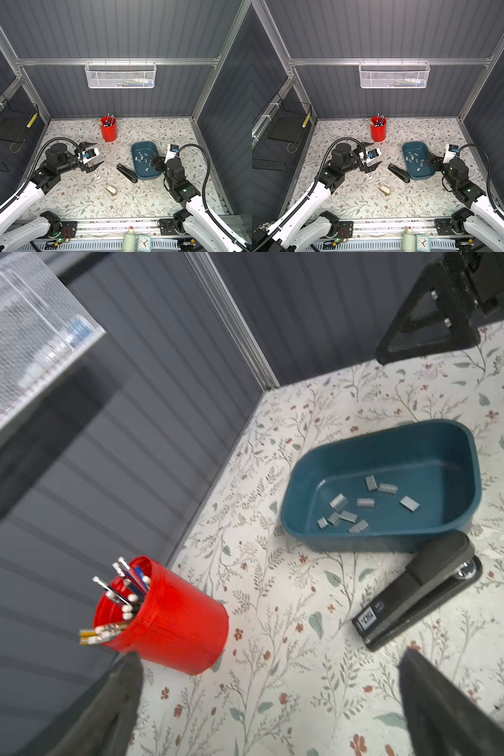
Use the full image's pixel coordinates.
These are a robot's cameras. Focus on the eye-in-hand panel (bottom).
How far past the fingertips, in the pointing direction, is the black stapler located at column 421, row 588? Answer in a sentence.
The black stapler located at column 421, row 588 lies ahead of the gripper tips, along the gripper axis, by 15.6 centimeters.

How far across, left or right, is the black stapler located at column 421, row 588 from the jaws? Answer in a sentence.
Measured sideways from the fingers, the position of the black stapler located at column 421, row 588 is 15.5 centimeters right.

